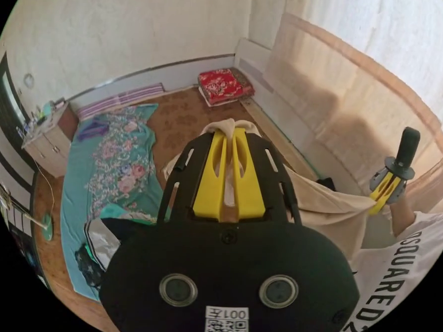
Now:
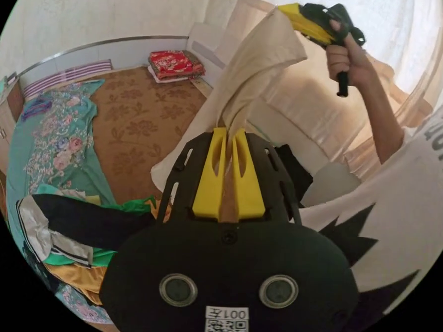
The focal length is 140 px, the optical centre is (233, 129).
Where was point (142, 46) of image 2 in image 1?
[191, 68]
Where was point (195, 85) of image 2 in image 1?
[245, 107]
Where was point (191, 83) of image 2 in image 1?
[241, 106]
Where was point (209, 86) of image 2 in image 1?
[258, 107]
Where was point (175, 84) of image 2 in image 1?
[226, 107]
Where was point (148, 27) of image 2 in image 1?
[194, 49]
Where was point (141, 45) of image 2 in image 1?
[189, 67]
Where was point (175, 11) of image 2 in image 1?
[218, 30]
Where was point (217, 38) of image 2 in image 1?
[264, 59]
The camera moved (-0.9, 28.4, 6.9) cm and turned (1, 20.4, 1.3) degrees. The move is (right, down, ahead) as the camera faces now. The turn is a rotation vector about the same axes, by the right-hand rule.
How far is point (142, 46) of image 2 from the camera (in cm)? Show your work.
In image 1: (191, 68)
Lens distortion: too large to triangulate
Depth by eye ≈ 139.7 cm
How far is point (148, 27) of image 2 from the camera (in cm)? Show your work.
In image 1: (194, 49)
Lens distortion: too large to triangulate
Depth by eye ≈ 127.7 cm
